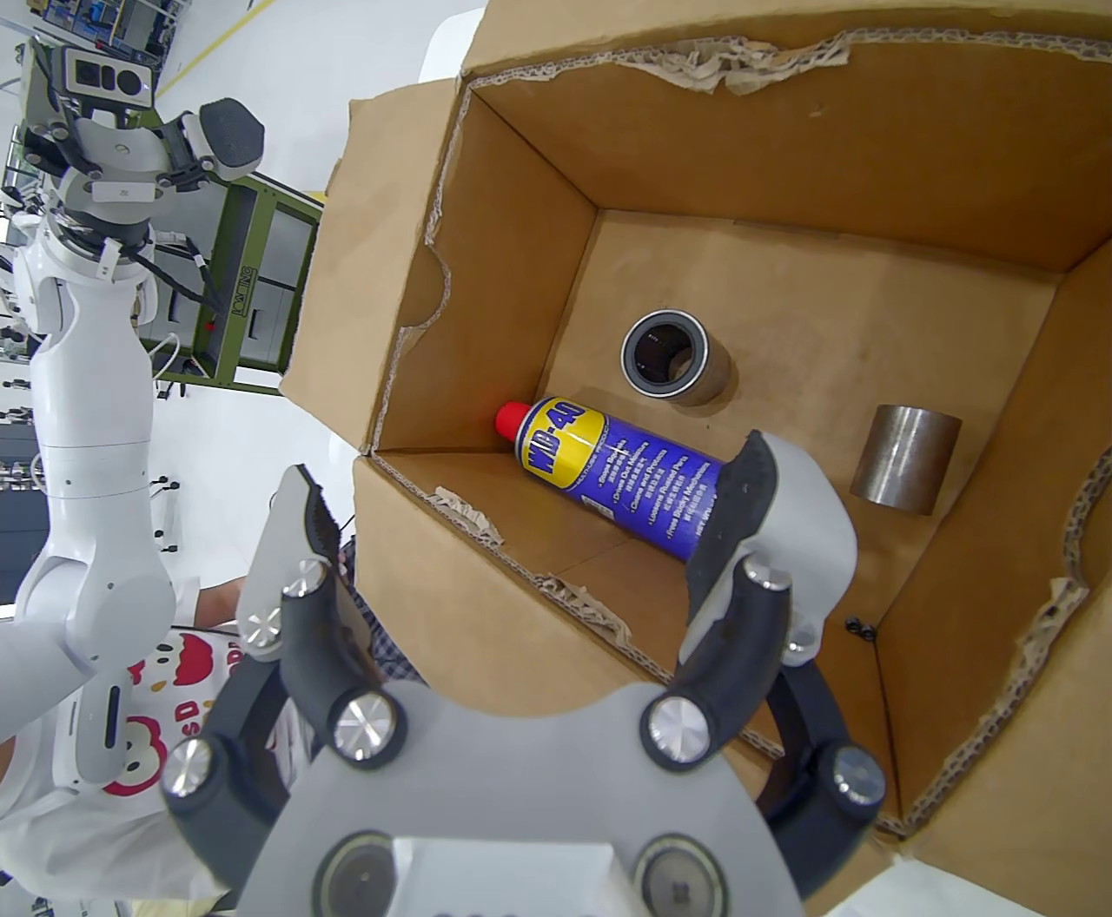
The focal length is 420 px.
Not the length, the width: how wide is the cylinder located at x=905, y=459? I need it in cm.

about 4 centimeters

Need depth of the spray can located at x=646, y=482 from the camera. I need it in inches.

about 10 inches

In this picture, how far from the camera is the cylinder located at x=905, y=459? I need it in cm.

about 20 centimeters

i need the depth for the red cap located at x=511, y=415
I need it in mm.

about 327 millimeters

